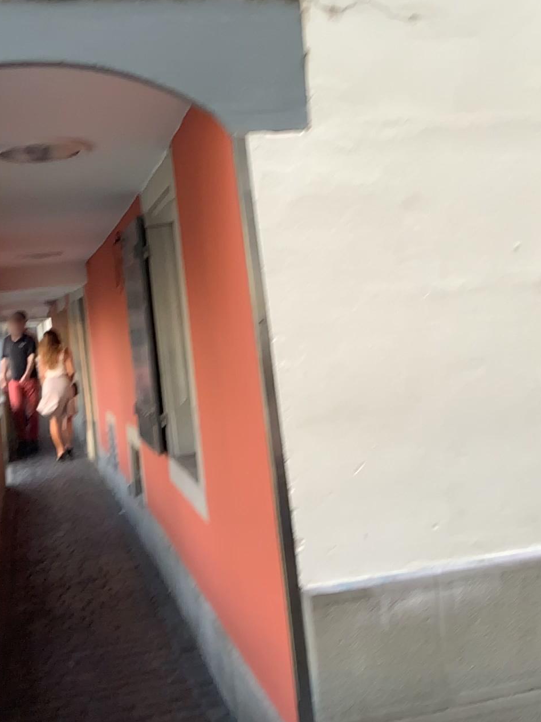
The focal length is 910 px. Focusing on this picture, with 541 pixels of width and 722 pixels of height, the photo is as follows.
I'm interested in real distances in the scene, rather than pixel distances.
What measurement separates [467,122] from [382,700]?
5.45 ft

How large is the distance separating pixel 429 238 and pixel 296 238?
1.31 feet

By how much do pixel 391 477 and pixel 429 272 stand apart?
599 mm

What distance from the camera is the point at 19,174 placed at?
3847 millimetres

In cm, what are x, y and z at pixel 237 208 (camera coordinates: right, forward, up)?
(-9, 253, 43)

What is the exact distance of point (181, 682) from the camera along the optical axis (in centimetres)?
383

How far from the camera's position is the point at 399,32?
260 centimetres

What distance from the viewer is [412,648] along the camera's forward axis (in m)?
2.60

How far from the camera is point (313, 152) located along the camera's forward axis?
101 inches

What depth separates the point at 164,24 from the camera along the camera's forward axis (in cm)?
246

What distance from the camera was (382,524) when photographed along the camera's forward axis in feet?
8.52

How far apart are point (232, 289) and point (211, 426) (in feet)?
2.02

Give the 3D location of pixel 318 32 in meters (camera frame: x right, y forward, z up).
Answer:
(0.14, 2.55, 0.93)

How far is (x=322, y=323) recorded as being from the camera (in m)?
2.56

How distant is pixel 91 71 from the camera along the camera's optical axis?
8.18 ft

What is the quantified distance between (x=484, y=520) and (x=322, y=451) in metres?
0.54

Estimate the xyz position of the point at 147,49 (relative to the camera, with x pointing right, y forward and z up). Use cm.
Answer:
(-34, 246, 85)
